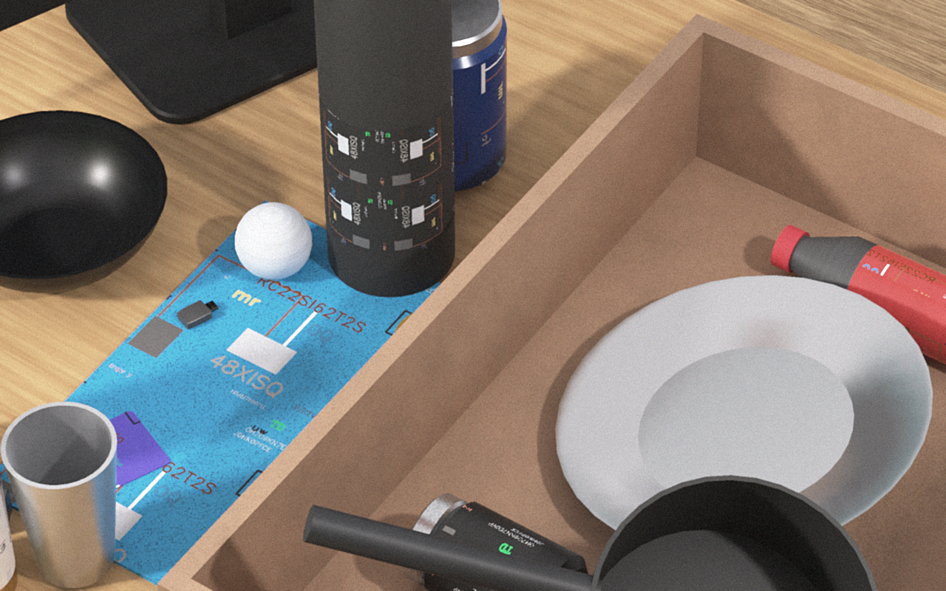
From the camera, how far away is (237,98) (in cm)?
232.2

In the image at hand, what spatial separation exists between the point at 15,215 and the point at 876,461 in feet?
2.084

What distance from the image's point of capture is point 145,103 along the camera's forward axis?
2.318m

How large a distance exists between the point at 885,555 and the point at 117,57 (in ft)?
2.279

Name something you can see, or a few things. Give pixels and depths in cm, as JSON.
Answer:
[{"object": "ball", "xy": [273, 241], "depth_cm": 216.3}, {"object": "plug", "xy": [196, 313], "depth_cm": 217.0}]

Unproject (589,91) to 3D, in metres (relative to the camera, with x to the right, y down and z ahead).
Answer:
(0.084, -0.147, 2.334)

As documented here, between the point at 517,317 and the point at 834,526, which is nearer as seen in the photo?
the point at 834,526

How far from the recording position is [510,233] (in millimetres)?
2065

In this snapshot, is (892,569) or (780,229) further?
(780,229)

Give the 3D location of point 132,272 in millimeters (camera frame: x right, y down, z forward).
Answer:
(-233, -15, 2210)

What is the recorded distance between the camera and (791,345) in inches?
82.98

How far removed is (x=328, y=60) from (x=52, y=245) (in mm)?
284

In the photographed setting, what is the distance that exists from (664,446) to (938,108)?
1.315ft

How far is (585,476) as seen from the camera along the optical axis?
204.8cm

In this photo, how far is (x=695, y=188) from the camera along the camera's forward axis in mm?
2259

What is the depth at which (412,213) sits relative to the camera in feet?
7.003

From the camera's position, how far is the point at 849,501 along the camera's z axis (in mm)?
1990

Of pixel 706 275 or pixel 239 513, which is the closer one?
pixel 239 513
